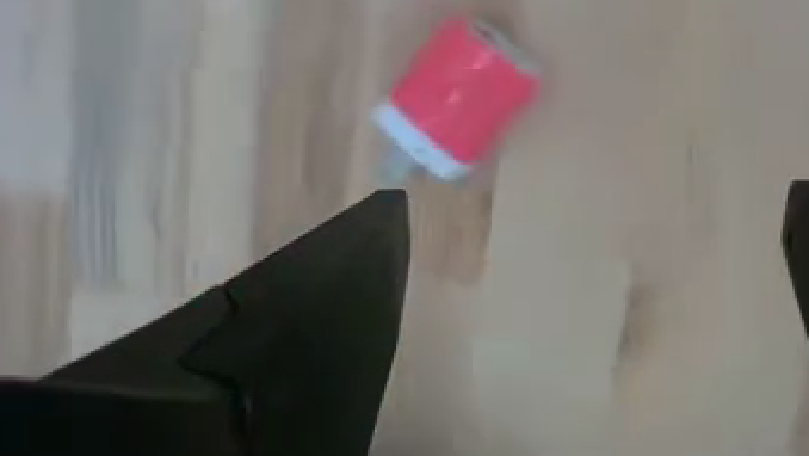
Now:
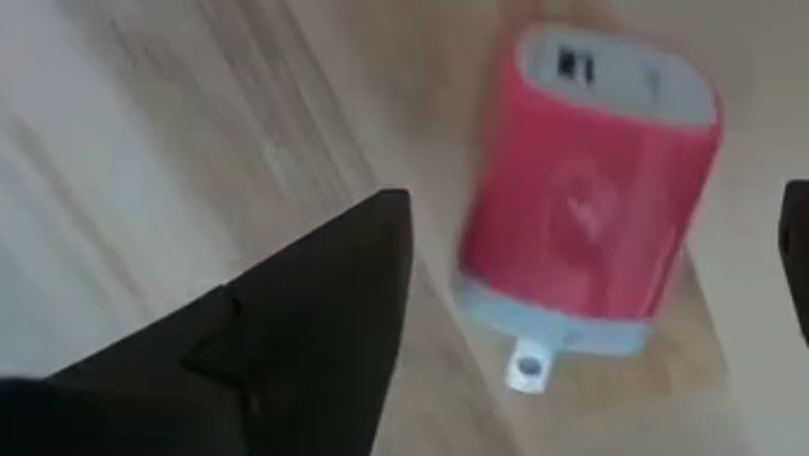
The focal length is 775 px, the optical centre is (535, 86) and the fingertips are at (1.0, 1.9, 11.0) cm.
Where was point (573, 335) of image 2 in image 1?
[422, 150]
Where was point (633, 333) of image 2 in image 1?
[453, 168]
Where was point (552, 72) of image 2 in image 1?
[473, 29]
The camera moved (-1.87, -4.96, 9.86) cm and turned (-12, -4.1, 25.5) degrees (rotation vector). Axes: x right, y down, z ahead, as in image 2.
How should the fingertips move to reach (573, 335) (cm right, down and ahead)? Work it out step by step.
In image 1: (422, 150)
Lens distortion: small
Corrected for the turn = (422, 150) rotated by (12, 4.1, -25.5) degrees = (479, 23)
Parallax in y = 23 - 335 = -312 px
Pixels from centre = 23 - 86 = -63 px
Depth = (focal length · move down - pixels from centre · move ahead) / parallax = (775 · (-4.96) - (-63) · 9.86) / (-312) = (-3844 - (-621.18)) / (-312) = -3222.82 / (-312) = 10.3 cm
Right of the camera = (x - centre x) · depth / focal length = (573 - 535) · 10.3 / 775 = 0.5 cm
Down from the camera = (y - centre y) · depth / focal length = (335 - 86) · 10.3 / 775 = 3.3 cm
Offset = (right, down, depth) - fingertips = (0.5, 3.3, 10.3) - (1.0, 1.9, 11.0) = (-0.5, 1.4, -0.7) cm
Would the fingertips close on that exact spot? maybe
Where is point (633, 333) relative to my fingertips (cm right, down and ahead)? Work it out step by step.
In image 1: (453, 168)
Lens distortion: small
Corrected for the turn = (453, 168) rotated by (12, 4.1, -25.5) degrees = (515, 25)
Parallax in y = 25 - 333 = -308 px
Pixels from centre = 25 - 86 = -61 px
Depth = (focal length · move down - pixels from centre · move ahead) / parallax = (775 · (-4.96) - (-61) · 9.86) / (-308) = (-3844 - (-601.46)) / (-308) = -3242.54 / (-308) = 10.5 cm
Right of the camera = (x - centre x) · depth / focal length = (633 - 535) · 10.5 / 775 = 1.3 cm
Down from the camera = (y - centre y) · depth / focal length = (333 - 86) · 10.5 / 775 = 3.3 cm
Offset = (right, down, depth) - fingertips = (1.3, 3.3, 10.5) - (1.0, 1.9, 11.0) = (0.3, 1.4, -0.5) cm
Would the fingertips close on that exact spot? maybe
